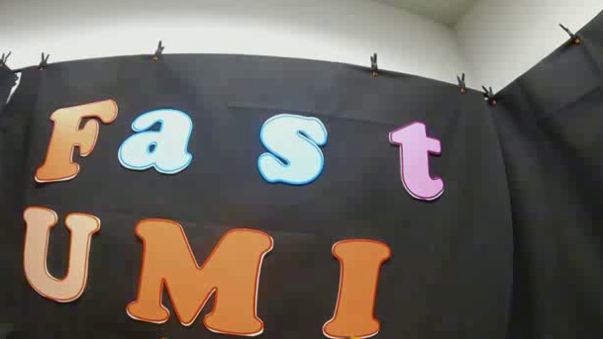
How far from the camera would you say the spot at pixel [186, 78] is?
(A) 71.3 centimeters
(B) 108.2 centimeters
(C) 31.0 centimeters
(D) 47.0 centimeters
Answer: (B)
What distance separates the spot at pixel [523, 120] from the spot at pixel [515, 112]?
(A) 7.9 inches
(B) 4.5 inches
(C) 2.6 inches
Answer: (C)
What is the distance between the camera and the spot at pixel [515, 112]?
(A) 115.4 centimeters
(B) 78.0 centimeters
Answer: (A)
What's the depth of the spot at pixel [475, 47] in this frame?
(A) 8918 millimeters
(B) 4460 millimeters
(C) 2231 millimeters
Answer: (C)
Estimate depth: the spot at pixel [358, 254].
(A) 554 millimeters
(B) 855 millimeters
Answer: (B)
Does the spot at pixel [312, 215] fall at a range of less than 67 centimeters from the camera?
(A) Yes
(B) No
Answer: (B)
